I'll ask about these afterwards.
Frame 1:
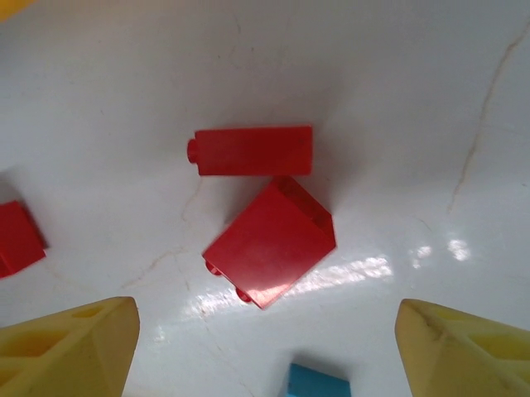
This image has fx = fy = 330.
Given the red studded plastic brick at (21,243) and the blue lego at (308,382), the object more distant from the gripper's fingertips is the red studded plastic brick.
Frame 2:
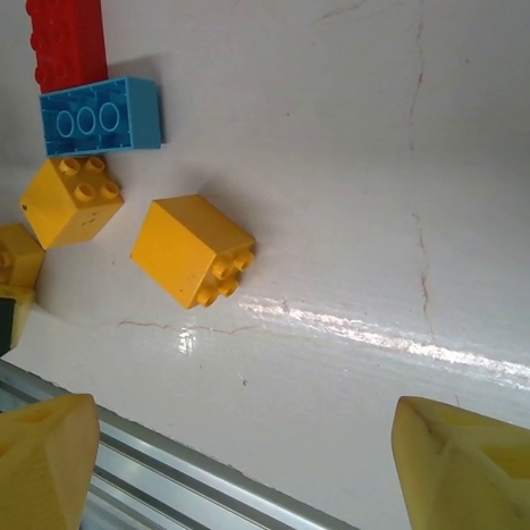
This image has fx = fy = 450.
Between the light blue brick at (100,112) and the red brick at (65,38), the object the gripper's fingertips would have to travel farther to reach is the red brick.
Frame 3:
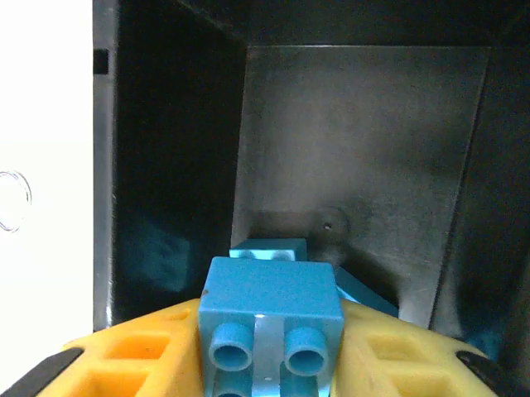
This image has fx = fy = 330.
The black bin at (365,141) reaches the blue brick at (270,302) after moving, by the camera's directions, 4.1 centimetres left, 4.8 centimetres down and 6.5 centimetres back.
